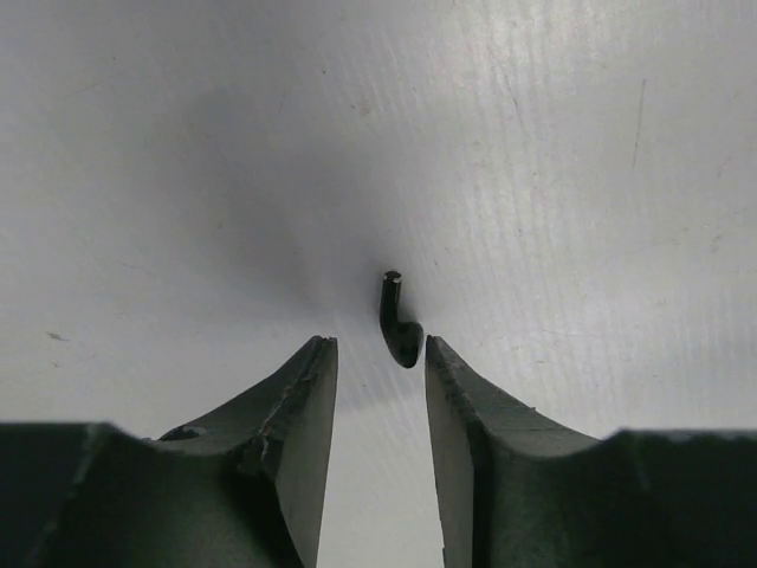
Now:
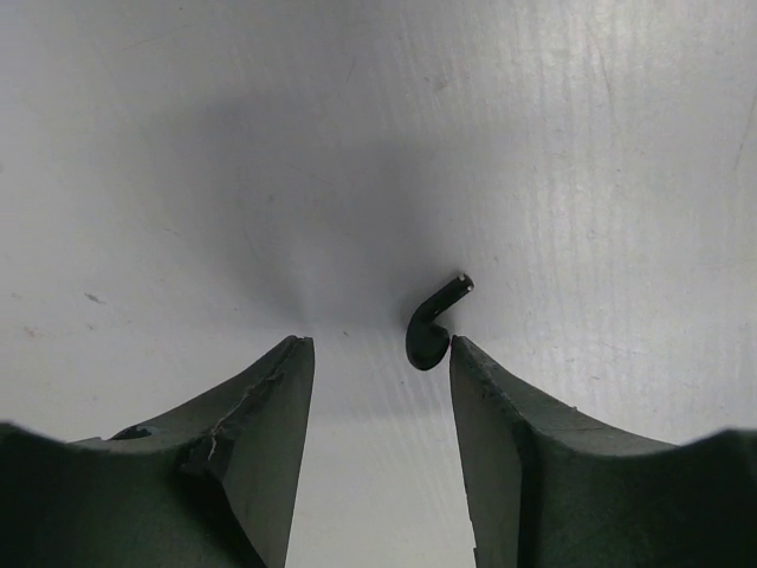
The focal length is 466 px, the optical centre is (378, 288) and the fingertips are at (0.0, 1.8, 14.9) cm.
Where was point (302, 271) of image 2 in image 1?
[260, 289]
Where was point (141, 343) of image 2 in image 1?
[108, 376]
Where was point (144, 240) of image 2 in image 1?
[101, 276]
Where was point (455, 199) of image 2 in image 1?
[393, 211]
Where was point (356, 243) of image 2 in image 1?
[308, 257]
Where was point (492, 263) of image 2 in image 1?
[433, 266]
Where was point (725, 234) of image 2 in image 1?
[634, 222]
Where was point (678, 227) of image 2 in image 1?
[593, 220]
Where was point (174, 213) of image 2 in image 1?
[128, 247]
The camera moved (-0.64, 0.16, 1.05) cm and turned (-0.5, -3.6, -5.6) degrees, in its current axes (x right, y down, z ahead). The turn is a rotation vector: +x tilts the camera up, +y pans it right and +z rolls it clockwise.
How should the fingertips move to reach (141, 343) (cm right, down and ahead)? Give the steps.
In image 1: (108, 376)
Lens distortion: small
With the camera's turn undone = (108, 376) rotated by (0.5, 3.6, 5.6) degrees = (139, 344)
Parallax in x = 139 - 141 = -2 px, too small to triangulate
Depth: about 16.9 cm
Right of the camera = (x - centre x) * depth / focal length = (141 - 378) * 16.9 / 466 = -8.6 cm
Down from the camera = (y - centre y) * depth / focal length = (343 - 288) * 16.9 / 466 = 2.0 cm
Offset = (right, down, depth) - fingertips = (-8.6, 2.0, 16.9) - (0.0, 1.8, 14.9) = (-8.6, 0.2, 2.0) cm
Between the fingers? no
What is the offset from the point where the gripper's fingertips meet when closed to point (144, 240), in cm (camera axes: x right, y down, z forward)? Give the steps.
In image 1: (101, 276)
Lens distortion: small
With the camera's turn undone = (101, 276) rotated by (0.5, 3.6, 5.6) degrees = (142, 248)
Parallax in y = 248 - 240 = 8 px, too small to triangulate
Depth: about 14.7 cm
Right of the camera = (x - centre x) * depth / focal length = (144 - 378) * 14.7 / 466 = -7.4 cm
Down from the camera = (y - centre y) * depth / focal length = (240 - 288) * 14.7 / 466 = -1.5 cm
Offset = (right, down, depth) - fingertips = (-7.4, -1.5, 14.7) - (0.0, 1.8, 14.9) = (-7.4, -3.3, -0.2) cm
Between the fingers? no
